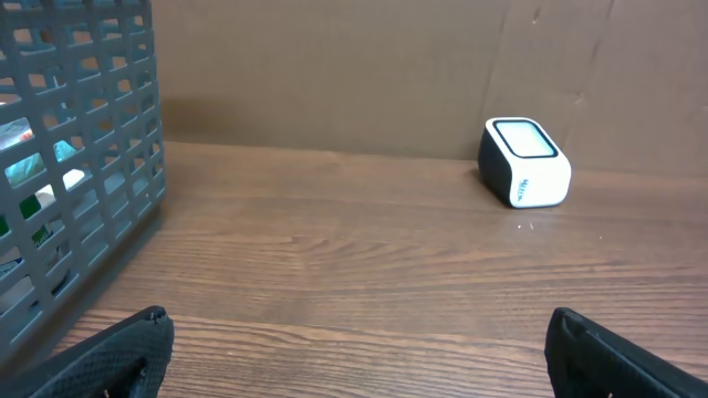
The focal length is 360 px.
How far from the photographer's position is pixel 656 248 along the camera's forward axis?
42.0 cm

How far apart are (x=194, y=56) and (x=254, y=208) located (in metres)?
0.295

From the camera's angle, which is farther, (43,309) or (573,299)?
(573,299)

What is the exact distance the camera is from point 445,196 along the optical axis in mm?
509

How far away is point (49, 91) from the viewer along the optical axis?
0.739 feet

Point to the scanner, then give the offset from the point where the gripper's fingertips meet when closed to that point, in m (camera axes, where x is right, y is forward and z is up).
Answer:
(526, 163), offset (0.221, 0.367, 0.082)

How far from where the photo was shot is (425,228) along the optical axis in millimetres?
437

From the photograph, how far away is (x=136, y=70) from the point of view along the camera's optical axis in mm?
317

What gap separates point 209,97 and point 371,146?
11.21 inches

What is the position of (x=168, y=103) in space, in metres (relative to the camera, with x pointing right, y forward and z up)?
(-0.321, 0.614, 0.167)

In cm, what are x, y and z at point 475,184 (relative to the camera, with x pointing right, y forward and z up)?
(18.1, 54.4, 2.4)

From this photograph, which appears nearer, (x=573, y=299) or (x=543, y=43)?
(x=573, y=299)

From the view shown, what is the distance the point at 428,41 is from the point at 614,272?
1.271 feet

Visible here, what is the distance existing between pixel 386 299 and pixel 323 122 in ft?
1.201

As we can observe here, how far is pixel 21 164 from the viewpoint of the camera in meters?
0.227

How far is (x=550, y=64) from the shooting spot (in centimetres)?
53.7

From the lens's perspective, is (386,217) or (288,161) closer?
(386,217)

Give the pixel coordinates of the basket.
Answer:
(105, 166)

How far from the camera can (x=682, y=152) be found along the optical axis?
0.590 meters
